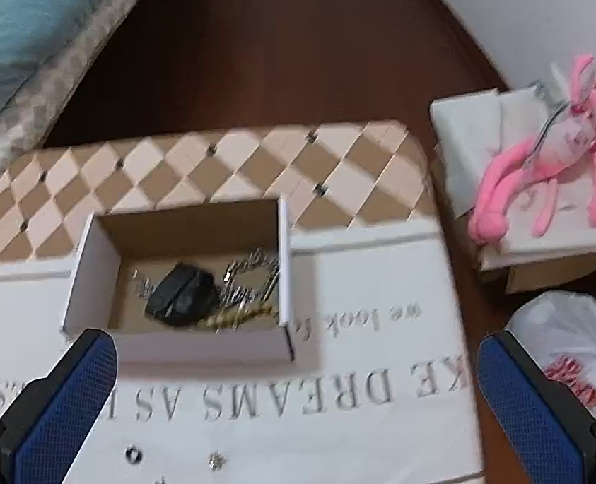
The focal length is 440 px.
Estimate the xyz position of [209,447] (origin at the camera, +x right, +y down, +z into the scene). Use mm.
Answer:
(-68, 162, 311)

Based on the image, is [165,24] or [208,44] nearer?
[208,44]

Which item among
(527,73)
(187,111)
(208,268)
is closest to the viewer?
(208,268)

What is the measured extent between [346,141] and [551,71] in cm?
64.2

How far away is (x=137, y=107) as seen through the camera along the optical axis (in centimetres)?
135.9

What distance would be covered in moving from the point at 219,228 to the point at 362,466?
9.33 inches

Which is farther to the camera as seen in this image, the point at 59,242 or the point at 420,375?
the point at 59,242

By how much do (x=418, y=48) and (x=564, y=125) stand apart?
903 millimetres

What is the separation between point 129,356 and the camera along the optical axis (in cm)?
33.9

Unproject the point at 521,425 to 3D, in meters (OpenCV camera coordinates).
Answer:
(0.049, 0.042, 0.082)

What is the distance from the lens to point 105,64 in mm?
1576

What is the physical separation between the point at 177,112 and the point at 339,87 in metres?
0.529

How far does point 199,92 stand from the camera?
1.376 meters

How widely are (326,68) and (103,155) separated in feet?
3.485

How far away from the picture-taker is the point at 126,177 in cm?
49.6

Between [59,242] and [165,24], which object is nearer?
[59,242]

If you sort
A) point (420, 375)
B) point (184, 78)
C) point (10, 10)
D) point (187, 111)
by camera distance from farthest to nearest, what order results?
point (184, 78) → point (187, 111) → point (10, 10) → point (420, 375)

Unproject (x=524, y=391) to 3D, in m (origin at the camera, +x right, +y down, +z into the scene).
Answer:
(0.049, 0.033, 0.082)

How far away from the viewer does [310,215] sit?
440 mm

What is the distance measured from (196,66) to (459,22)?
101.0 centimetres

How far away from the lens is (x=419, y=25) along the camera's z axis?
1.567m

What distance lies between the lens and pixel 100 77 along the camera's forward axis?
1517 millimetres

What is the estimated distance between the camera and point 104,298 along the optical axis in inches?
14.83
